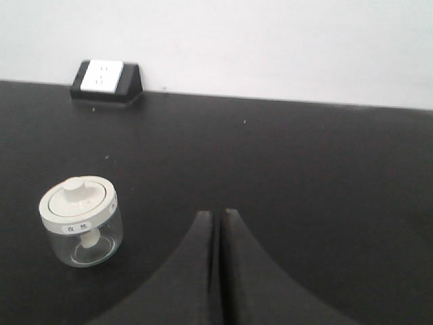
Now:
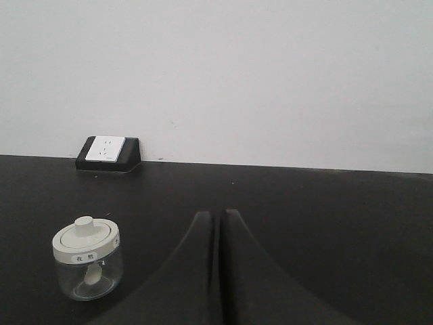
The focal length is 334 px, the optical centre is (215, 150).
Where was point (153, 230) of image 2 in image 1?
[157, 179]
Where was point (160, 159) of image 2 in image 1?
[164, 88]
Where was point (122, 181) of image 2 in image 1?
[122, 116]
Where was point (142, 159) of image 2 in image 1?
[144, 88]
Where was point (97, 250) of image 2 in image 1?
[90, 219]
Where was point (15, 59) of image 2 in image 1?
out of view
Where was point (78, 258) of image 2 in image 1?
[70, 229]
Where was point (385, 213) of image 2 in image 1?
[415, 163]
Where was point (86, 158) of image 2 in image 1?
[81, 87]
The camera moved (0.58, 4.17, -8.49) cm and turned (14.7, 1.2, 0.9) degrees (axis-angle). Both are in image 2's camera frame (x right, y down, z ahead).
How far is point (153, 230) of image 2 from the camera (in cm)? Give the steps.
In image 1: (157, 179)
Lens distortion: small
With the camera's turn undone = (157, 179) rotated by (-14.7, -1.2, -0.9) degrees = (147, 271)
Parallax in y = 271 − 230 = 41 px
Pixels from centre = 271 − 150 = 121 px
Depth = (focal length × move down − pixels from centre × move ahead) / parallax = (334 × 4.17 − 121 × (-8.49)) / 41 = (1392.78 − (-1027.29)) / 41 = 2420.07 / 41 = 59.0 cm
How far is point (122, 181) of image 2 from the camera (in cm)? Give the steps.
In image 1: (122, 116)
Lens distortion: small
With the camera's turn undone = (122, 116) rotated by (-14.7, -1.2, -0.9) degrees = (114, 204)
Parallax in y = 204 − 181 = 23 px
Pixels from centre = 204 − 150 = 54 px
Depth = (focal length × move down − pixels from centre × move ahead) / parallax = (334 × 4.17 − 54 × (-8.49)) / 23 = (1392.78 − (-458.46)) / 23 = 1851.24 / 23 = 80.5 cm
